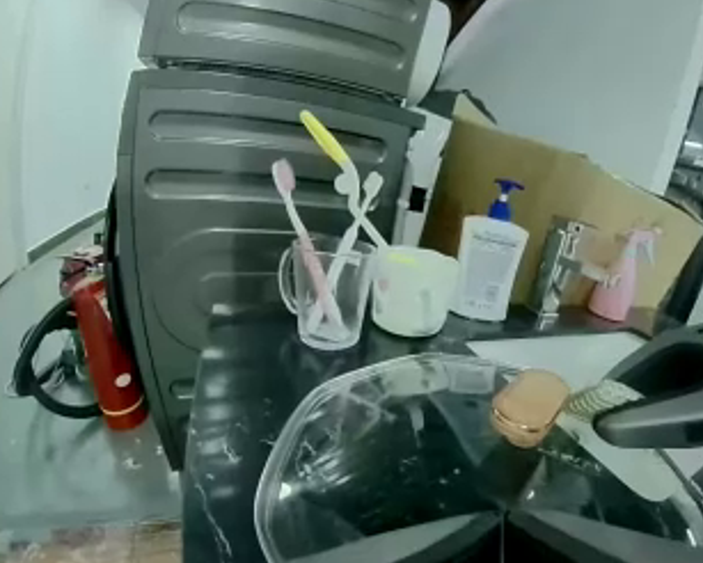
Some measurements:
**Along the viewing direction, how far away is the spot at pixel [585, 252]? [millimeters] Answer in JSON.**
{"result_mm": 523}

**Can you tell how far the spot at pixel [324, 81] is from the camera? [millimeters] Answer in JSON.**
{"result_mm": 611}

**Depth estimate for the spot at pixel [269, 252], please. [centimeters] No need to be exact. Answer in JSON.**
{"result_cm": 70}

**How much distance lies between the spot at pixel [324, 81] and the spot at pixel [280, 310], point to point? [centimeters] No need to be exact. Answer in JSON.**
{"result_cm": 42}

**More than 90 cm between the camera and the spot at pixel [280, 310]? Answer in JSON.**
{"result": false}

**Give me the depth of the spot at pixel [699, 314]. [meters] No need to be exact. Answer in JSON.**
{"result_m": 1.13}

